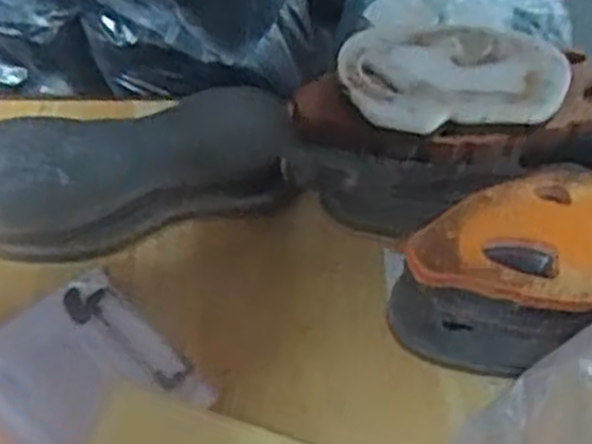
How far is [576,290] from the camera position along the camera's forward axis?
0.525 m

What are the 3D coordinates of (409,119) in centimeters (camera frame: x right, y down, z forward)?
(7.3, -6.6, 55.1)

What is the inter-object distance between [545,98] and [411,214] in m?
0.130

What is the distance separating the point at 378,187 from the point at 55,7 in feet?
1.118

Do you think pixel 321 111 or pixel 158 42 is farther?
pixel 158 42

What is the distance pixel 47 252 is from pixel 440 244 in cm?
28.4

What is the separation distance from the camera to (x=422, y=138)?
1.860 ft

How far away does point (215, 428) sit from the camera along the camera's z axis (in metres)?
0.545

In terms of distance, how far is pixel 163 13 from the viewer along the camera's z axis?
0.726m

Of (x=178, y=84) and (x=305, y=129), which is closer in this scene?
(x=305, y=129)

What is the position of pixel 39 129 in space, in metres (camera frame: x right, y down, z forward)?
(-0.201, -0.073, 0.651)

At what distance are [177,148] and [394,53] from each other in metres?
0.181

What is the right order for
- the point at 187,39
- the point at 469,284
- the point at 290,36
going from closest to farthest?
the point at 469,284
the point at 187,39
the point at 290,36

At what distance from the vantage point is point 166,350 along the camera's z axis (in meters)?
0.573

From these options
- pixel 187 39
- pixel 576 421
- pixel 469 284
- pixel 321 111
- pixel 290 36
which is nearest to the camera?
pixel 576 421

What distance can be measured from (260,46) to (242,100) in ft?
0.578

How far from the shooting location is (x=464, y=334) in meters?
0.586

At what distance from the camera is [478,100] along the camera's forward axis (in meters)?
0.567

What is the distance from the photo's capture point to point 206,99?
26.95 inches

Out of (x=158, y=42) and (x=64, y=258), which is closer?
(x=64, y=258)

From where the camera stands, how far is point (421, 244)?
1.823 feet

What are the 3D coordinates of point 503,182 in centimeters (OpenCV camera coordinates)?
(14.4, -2.7, 58.9)

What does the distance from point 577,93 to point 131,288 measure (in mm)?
358
